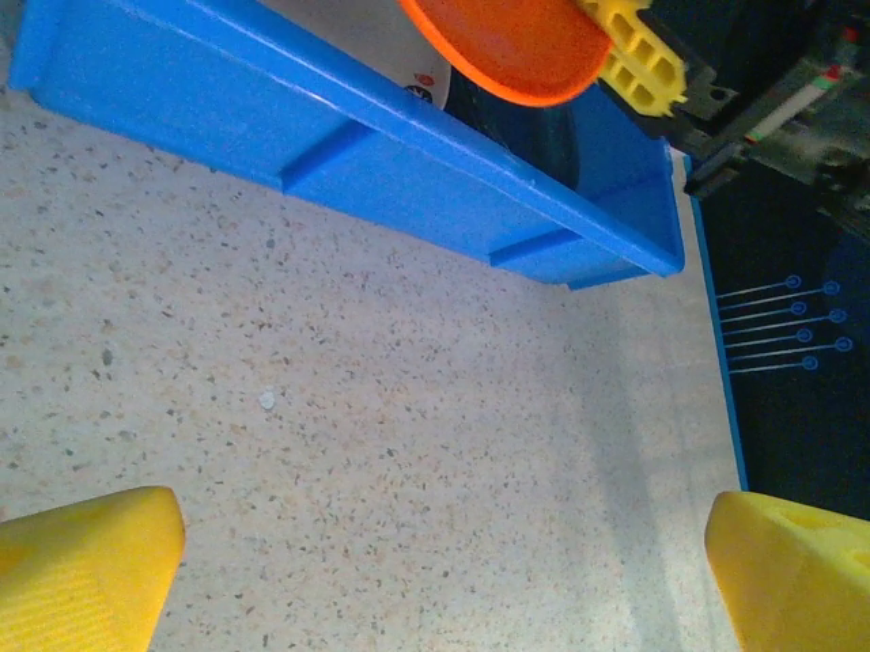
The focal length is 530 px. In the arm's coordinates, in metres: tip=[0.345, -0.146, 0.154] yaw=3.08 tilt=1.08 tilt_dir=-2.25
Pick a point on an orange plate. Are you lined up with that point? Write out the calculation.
Orange plate: pixel (536, 53)
Spot straight below the gripper: (149, 508)
Error right in the picture ≈ 0.056 m
Error up in the picture ≈ 0.154 m
Picture right, in the arm's axes = (cos(yaw), sin(yaw)) = (cos(3.08), sin(3.08)) = (-0.998, 0.062)
Picture up, in the arm's axes = (-sin(yaw), cos(yaw)) = (-0.062, -0.998)
Move = error right · picture right + error up · picture up = 0.056 · (-0.998, 0.062) + 0.154 · (-0.062, -0.998) = (-0.065, -0.150) m
Target = tip + move = (0.345, -0.146) + (-0.065, -0.150) = (0.280, -0.296) m
Distance to move = √((-0.065)² + (-0.150)²) = 0.163 m
Lined up (within 0.02 m)? 0.163 ≥ 0.02, so no
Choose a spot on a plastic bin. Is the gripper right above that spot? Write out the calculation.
Plastic bin: pixel (215, 82)
Spot straight below the gripper: (149, 508)
Error right in the picture ≈ -0.026 m (measured in the arm's xy plane; from this camera angle, the point appears right of the landing spot)
Error up in the picture ≈ 0.127 m
Picture right, in the arm's axes = (cos(yaw), sin(yaw)) = (cos(3.08), sin(3.08)) = (-0.998, 0.062)
Picture up, in the arm's axes = (-sin(yaw), cos(yaw)) = (-0.062, -0.998)
Move = error right · picture right + error up · picture up = -0.026 · (-0.998, 0.062) + 0.127 · (-0.062, -0.998) = (0.018, -0.128) m
Target = tip + move = (0.345, -0.146) + (0.018, -0.128) = (0.363, -0.274) m
Distance to move = √(0.018² + (-0.128)²) = 0.129 m
Lined up (within 0.02 m)? 0.129 ≥ 0.02, so no
